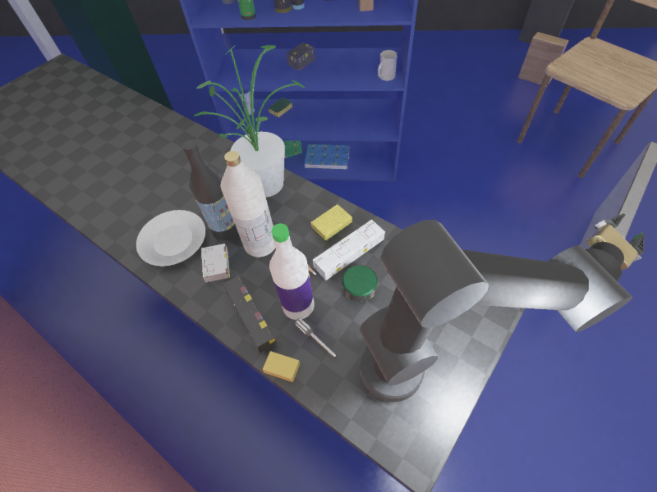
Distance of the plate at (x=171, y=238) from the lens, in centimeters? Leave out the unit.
110.5
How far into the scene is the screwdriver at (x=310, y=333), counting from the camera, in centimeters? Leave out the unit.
92.0
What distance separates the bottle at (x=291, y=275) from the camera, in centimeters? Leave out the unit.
79.7
